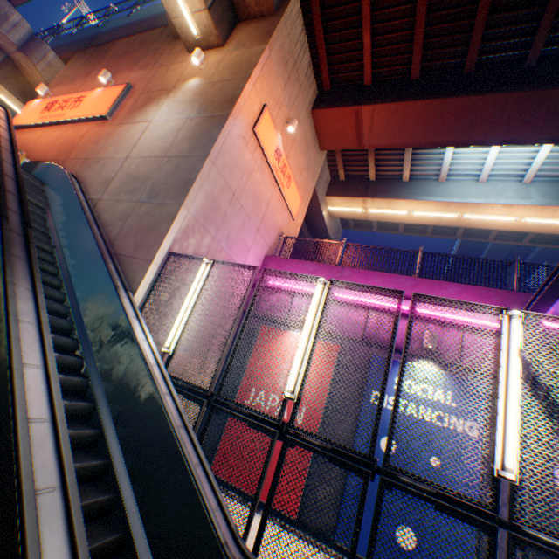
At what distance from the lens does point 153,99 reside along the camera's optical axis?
9.34 metres

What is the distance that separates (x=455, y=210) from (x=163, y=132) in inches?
552

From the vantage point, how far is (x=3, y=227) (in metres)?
3.52

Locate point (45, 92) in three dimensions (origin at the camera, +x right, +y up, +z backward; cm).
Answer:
(-1053, 844, -1259)

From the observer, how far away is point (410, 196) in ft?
49.0

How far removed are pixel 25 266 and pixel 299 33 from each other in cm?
1154

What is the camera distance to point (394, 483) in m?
3.33

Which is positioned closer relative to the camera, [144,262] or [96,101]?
[144,262]

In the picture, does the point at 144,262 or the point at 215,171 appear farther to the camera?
the point at 215,171

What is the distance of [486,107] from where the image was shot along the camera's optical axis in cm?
976

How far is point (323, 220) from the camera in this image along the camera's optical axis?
17.6 m

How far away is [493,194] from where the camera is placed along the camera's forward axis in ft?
44.4

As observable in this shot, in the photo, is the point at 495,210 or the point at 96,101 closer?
the point at 96,101

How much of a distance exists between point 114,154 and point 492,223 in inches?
675

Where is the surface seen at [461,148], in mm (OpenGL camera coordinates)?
(8480, 6081, -13016)

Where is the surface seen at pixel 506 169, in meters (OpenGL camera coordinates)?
(10.81, 5.23, -13.34)

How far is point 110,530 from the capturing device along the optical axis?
3.23 metres

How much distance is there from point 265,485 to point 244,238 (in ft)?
22.5

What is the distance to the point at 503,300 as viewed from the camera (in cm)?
736

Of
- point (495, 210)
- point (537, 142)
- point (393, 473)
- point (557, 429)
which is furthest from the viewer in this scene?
point (495, 210)

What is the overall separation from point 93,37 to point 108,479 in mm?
20719

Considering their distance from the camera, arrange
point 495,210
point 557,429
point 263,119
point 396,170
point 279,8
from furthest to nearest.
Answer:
point 396,170 > point 495,210 > point 279,8 > point 263,119 > point 557,429

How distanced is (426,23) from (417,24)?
47cm
